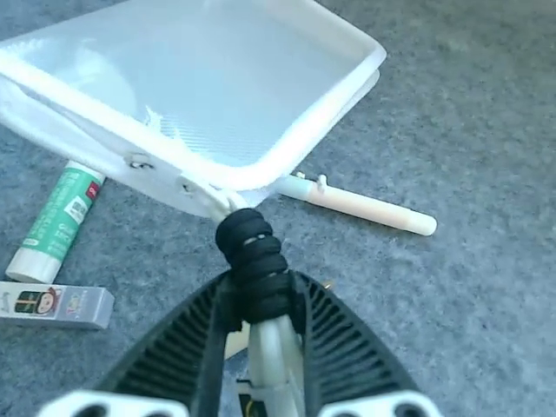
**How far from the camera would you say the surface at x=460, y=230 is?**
22.1 cm

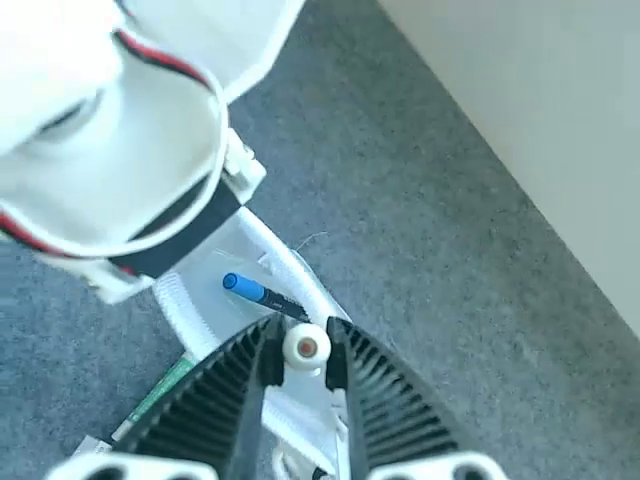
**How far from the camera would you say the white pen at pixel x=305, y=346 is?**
12.1 cm

